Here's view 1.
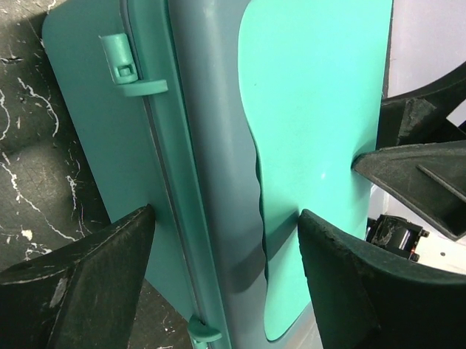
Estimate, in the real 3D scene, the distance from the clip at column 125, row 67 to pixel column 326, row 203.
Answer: I'd say 125mm.
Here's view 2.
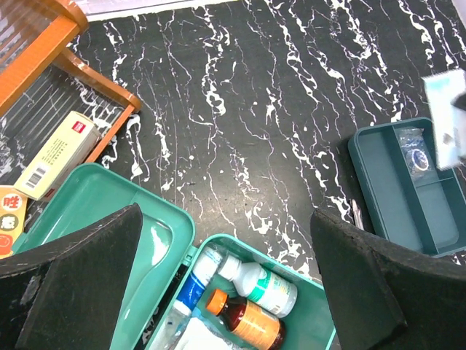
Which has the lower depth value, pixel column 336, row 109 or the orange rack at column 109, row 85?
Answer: The orange rack at column 109, row 85, I think.
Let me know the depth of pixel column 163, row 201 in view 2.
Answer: It's about 293mm away.
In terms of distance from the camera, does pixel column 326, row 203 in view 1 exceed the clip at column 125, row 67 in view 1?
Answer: Yes
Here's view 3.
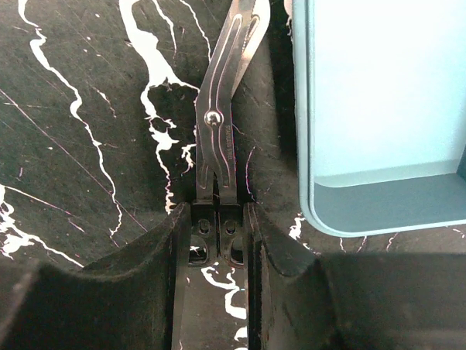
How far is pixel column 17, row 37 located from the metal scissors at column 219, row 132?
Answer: My estimate is 78mm.
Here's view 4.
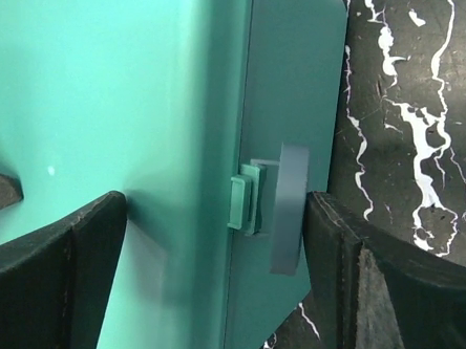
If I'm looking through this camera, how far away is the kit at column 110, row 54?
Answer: It's about 148mm away.
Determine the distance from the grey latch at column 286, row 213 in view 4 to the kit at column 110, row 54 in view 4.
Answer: ~85mm
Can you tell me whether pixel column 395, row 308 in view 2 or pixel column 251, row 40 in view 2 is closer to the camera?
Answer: It looks like pixel column 395, row 308 in view 2 is nearer.
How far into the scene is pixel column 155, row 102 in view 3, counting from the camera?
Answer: Estimated at 120mm.
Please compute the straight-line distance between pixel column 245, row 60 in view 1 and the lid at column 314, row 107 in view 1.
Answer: Around 49mm.
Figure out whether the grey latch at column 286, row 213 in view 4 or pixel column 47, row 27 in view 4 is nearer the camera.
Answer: Should be the grey latch at column 286, row 213 in view 4.
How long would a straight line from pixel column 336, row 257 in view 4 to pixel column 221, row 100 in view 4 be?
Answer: My estimate is 66mm.
